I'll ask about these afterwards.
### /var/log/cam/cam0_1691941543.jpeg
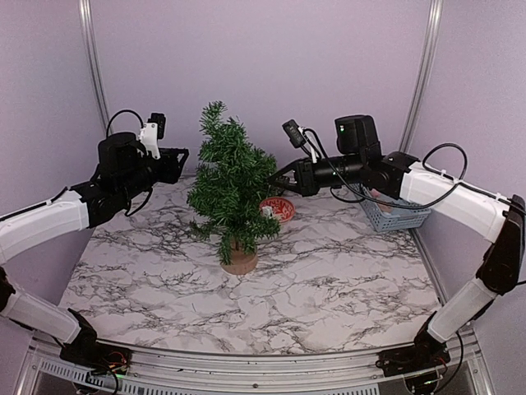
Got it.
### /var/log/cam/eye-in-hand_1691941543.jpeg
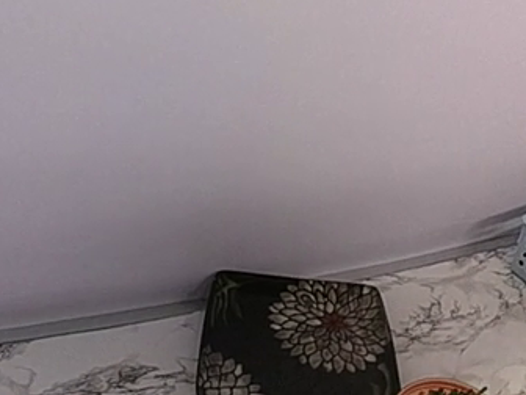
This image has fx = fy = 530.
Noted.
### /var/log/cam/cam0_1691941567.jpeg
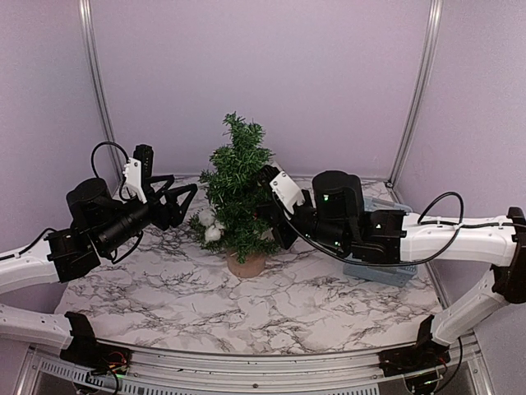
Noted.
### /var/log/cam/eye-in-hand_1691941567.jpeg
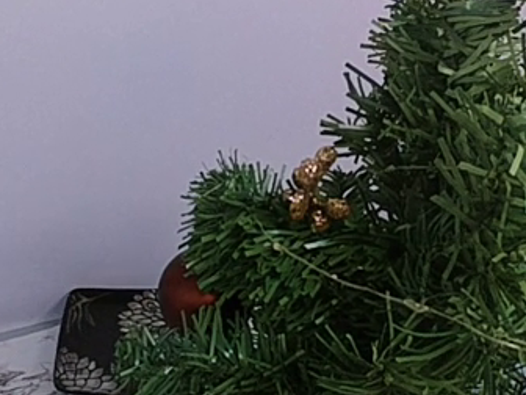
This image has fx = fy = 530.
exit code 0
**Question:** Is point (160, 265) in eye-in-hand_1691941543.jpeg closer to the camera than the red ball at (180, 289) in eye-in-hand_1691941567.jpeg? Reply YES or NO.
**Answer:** NO

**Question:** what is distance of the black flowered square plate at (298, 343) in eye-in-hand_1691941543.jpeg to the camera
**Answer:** 53.3 cm

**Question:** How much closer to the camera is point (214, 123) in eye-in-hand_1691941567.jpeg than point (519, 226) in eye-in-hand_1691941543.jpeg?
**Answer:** 11.5 cm

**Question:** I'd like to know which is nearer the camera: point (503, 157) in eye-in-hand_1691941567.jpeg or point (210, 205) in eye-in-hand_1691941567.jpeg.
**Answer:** point (503, 157) in eye-in-hand_1691941567.jpeg

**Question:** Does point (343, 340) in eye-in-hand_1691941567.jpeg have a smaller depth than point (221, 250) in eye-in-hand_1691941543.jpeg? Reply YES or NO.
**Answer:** YES

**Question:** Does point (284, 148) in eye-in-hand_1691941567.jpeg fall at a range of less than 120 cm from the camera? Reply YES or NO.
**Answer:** YES

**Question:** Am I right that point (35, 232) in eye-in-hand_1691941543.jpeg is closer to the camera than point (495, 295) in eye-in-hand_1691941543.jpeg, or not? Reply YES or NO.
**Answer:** YES

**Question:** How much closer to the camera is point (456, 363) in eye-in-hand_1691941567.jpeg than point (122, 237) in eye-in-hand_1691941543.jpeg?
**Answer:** 38.7 cm

